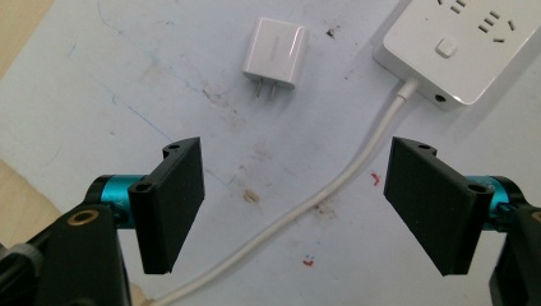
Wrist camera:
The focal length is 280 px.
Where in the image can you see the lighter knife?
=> Can't see any lighter knife
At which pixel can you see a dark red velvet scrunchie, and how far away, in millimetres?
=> Dark red velvet scrunchie not visible
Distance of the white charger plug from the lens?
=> 226 mm
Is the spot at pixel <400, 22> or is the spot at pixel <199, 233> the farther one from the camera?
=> The spot at pixel <199, 233>
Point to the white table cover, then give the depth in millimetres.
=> <114, 77>, 271 mm
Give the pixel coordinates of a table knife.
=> Not found
